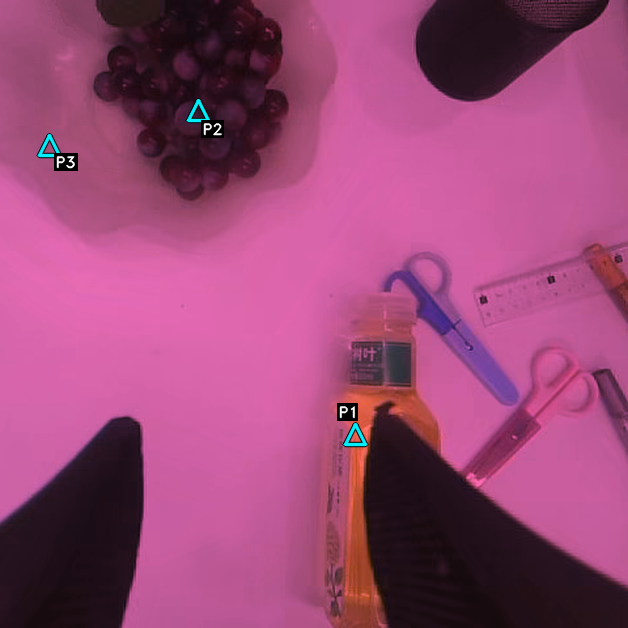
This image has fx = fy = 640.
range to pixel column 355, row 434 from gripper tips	27.4 cm
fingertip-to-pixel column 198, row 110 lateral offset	left 3.1 cm
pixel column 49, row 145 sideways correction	left 12.7 cm
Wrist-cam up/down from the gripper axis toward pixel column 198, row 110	up
